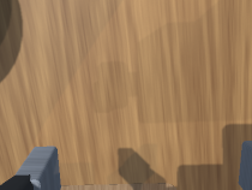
| range to point (x=153, y=114) | 18.9 cm. |
| camera range to point (x=217, y=95) | 18.7 cm. |
| point (x=217, y=95) to point (x=63, y=54) dist | 9.7 cm. |
| est. distance point (x=166, y=18) to point (x=63, y=95) | 7.6 cm. |
| distance camera to point (x=52, y=142) | 19.1 cm. |
| point (x=63, y=95) depth (from camera) | 18.5 cm. |
| 3D dist point (x=52, y=142) to point (x=153, y=114) | 6.7 cm. |
